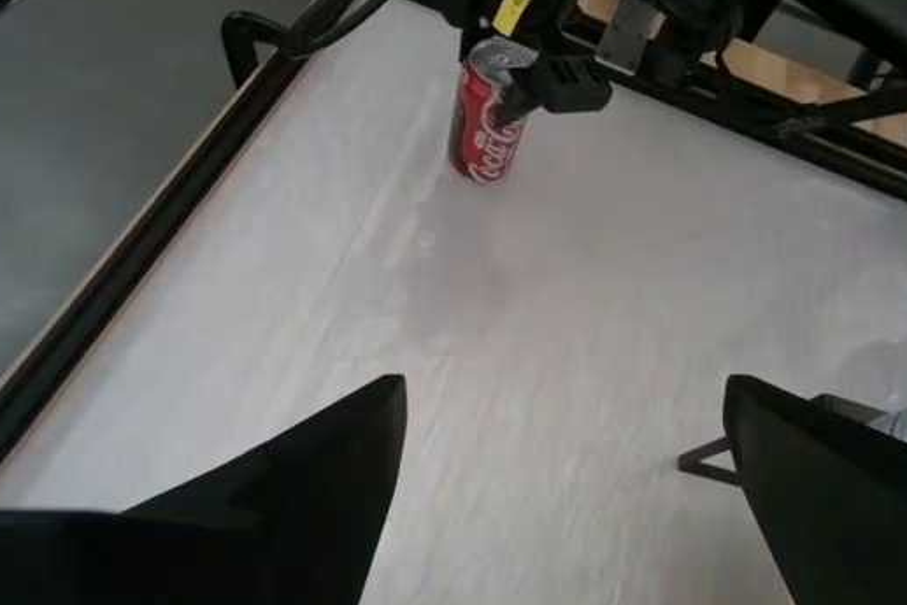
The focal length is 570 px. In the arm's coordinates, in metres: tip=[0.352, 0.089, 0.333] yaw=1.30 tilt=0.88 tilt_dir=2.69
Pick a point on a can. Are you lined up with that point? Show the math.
Can: at (483, 142)
Spot straight below the gripper: (424, 555)
Error right in the image: about 0.021 m
Error up in the image: about 0.328 m
Image right, in the arm's axes = (cos(yaw), sin(yaw)) = (cos(1.30), sin(1.30)) = (0.267, 0.964)
Image up, in the arm's axes = (-sin(yaw), cos(yaw)) = (-0.964, 0.267)
Move = error right * image right + error up * image up = 0.021 * (0.267, 0.964) + 0.328 * (-0.964, 0.267) = (-0.311, 0.108) m
Target = tip + move = (0.352, 0.089) + (-0.311, 0.108) = (0.041, 0.197) m
Length of the move = sqrt((-0.311)^2 + 0.108^2) = 0.329 m
Lined up (within 0.02 m)? 0.329 >= 0.02, so no
